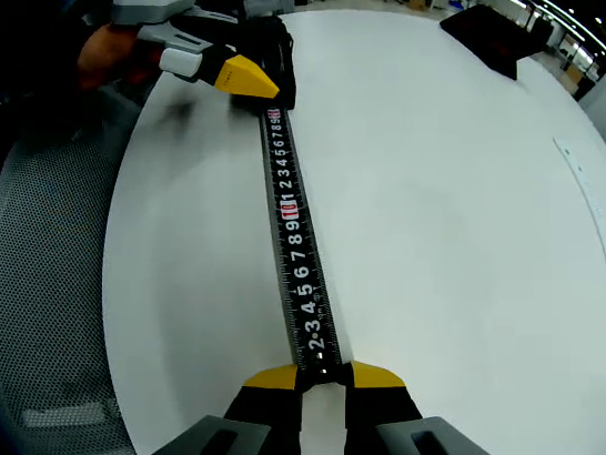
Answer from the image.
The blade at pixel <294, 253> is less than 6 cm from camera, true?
No
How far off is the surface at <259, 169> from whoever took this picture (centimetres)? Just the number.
17.0
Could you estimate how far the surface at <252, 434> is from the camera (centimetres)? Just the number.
4.7
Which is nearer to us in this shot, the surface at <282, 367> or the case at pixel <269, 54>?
surface at <282, 367>
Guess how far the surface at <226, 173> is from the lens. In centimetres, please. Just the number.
17.2
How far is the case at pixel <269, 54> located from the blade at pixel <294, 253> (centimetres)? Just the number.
16.4
